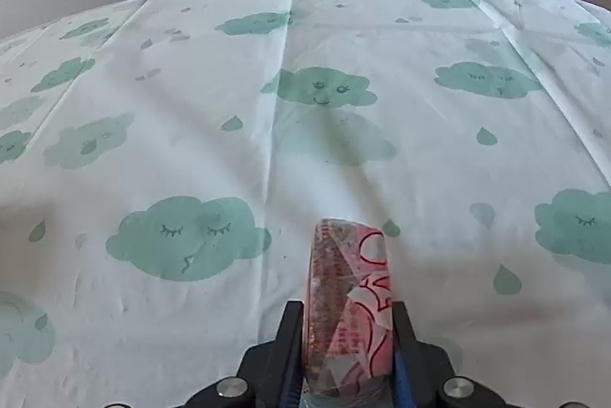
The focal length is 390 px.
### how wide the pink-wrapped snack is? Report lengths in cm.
Approximately 2.3 cm.

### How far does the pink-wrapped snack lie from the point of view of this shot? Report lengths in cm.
Approximately 9.9 cm.

